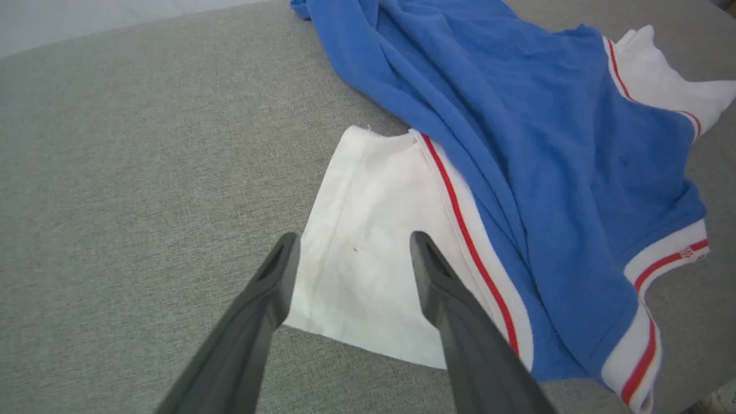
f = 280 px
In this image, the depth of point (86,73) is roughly 25cm.
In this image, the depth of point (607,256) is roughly 15cm.
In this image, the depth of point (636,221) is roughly 18cm.
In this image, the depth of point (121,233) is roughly 18cm.
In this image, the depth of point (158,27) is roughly 29cm.
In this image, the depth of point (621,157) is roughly 19cm.
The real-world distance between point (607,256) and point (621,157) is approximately 9cm.
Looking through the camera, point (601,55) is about 23cm away.
